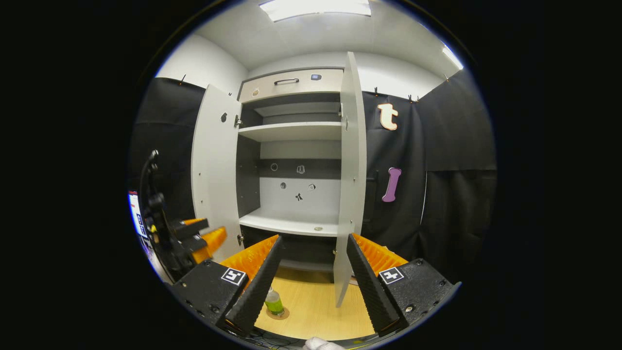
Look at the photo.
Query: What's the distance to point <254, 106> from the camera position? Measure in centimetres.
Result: About 62.4 cm
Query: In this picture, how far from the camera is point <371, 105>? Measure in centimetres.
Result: About 90.4 cm
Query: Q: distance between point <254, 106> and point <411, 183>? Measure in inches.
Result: About 48.6 in
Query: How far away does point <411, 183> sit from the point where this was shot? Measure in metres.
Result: About 0.952 m
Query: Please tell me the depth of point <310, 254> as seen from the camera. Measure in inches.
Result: About 26.7 in
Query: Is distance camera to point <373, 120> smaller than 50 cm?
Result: No
